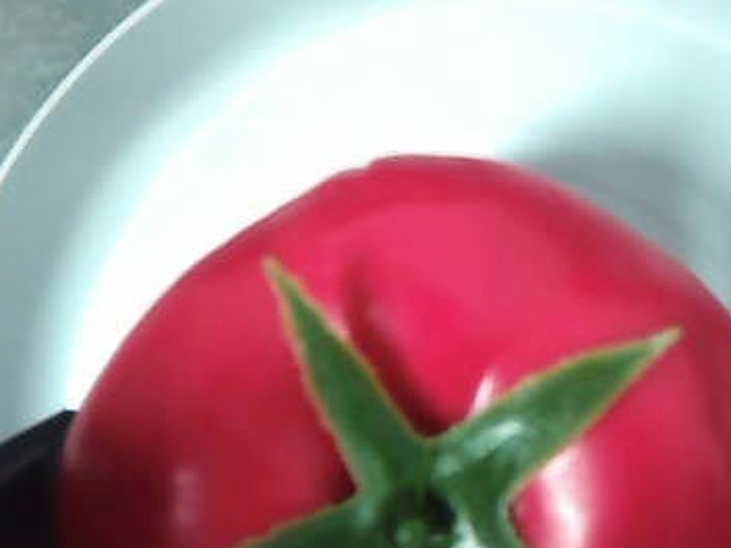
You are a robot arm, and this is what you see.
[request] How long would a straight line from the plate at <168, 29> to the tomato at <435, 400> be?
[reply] Around 0.096 m
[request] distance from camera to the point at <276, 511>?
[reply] Around 0.085 m
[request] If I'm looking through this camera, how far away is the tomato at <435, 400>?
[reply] Around 0.085 m
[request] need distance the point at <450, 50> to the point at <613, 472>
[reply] Around 0.089 m
